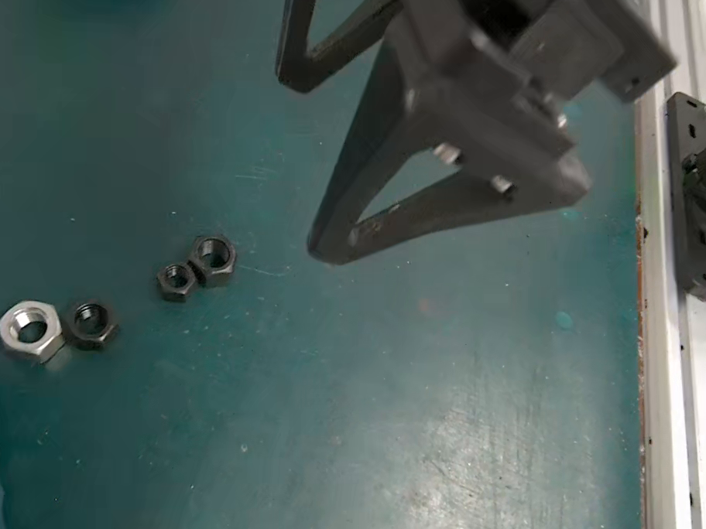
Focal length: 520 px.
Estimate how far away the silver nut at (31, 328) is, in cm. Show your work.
Physical size ≈ 2.7 cm
Edge pixels: (1, 318), (62, 339)
Size in the image = √((62 - 1)² + (339 - 318)²) = 65 px
Distance from the camera = focal length × physical size / size in the image = 520 × 2.7 / 65 = 21.6 cm
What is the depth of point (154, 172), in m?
0.288
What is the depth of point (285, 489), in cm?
23.9
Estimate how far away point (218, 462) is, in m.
0.236
